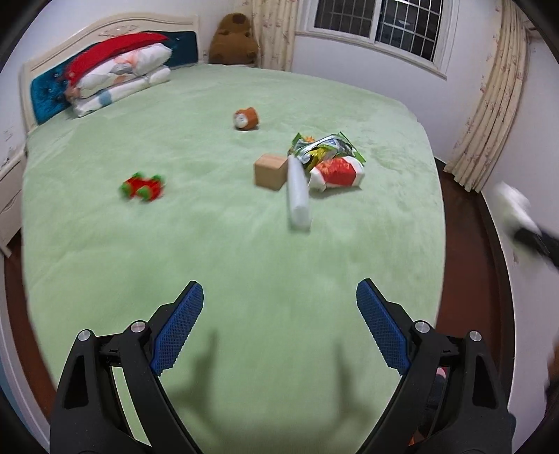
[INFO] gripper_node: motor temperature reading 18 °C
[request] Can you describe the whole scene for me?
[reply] A bedroom is seen from above a bed, with two black gripper fingers reaching in from the bottom. Several small items, including shiny packets and a tan block, are scattered on the pale green cover. Pillows, a brown plush toy and a curtained window are in the background.
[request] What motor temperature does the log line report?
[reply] The log line reports a motor temperature of 18 °C.
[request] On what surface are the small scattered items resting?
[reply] They are resting on a bed with a pale green cover.
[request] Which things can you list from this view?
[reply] Bed, pillows, plush toy, curtains, window, small packets and blocks, black gripper fingers
[request] Who's closer to the camera, the white tube at column 297, row 193 or the green snack bag at column 322, row 147?
[reply] white tube
